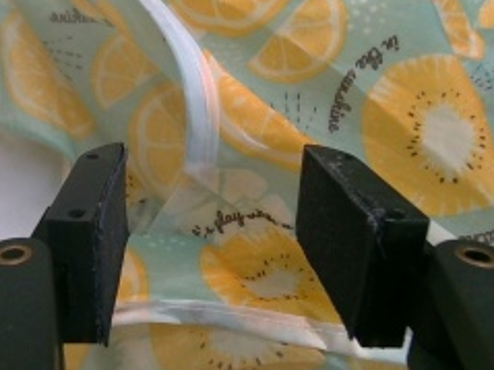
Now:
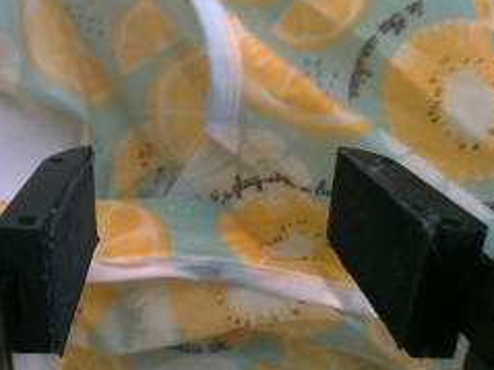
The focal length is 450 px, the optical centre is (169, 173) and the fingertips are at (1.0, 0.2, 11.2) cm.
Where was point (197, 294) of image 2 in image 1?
[179, 337]
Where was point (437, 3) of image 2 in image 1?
[412, 37]
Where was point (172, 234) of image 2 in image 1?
[153, 275]
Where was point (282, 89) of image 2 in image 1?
[260, 129]
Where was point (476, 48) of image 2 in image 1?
[452, 82]
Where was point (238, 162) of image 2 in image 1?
[219, 198]
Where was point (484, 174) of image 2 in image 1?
[464, 208]
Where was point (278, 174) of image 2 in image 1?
[259, 211]
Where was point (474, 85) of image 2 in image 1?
[451, 119]
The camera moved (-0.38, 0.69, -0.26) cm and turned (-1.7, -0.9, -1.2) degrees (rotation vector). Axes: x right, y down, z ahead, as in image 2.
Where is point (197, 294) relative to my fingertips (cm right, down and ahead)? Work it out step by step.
Same point in image 1: (179, 337)
Lens distortion: small
With the camera's turn undone = (179, 337) rotated by (1.7, 0.9, 1.2) degrees = (183, 322)
Shift in y = 322 - 294 = 28 px
Pixels from centre = 322 - 173 = 149 px
Depth = (focal length * move down - pixels from centre * move ahead) / shift = (450 * 0.69 - 149 * (-0.26)) / 28 = (310.5 - (-38.74)) / 28 = 349.24 / 28 = 12.5 cm
Right of the camera = (x - centre x) * depth / focal length = (197 - 169) * 12.5 / 450 = 0.8 cm
Down from the camera = (y - centre y) * depth / focal length = (294 - 173) * 12.5 / 450 = 3.4 cm
Offset = (right, down, depth) - fingertips = (0.8, 3.4, 12.5) - (1.0, 0.2, 11.2) = (-0.2, 3.2, 1.3) cm
Would the fingertips close on that exact spot? no
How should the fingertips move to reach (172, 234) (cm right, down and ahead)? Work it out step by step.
Same point in image 1: (153, 275)
Lens distortion: small
With the camera's turn undone = (153, 275) rotated by (1.7, 0.9, 1.2) degrees = (158, 261)
Shift in y = 261 - 234 = 27 px
Pixels from centre = 261 - 173 = 88 px
Depth = (focal length * move down - pixels from centre * move ahead) / shift = (450 * 0.69 - 88 * (-0.26)) / 27 = (310.5 - (-22.88)) / 27 = 333.38 / 27 = 12.3 cm
Right of the camera = (x - centre x) * depth / focal length = (172 - 169) * 12.3 / 450 = 0.1 cm
Down from the camera = (y - centre y) * depth / focal length = (234 - 173) * 12.3 / 450 = 1.7 cm
Offset = (right, down, depth) - fingertips = (0.1, 1.7, 12.3) - (1.0, 0.2, 11.2) = (-0.9, 1.5, 1.1) cm
Would the fingertips close on that exact spot? maybe
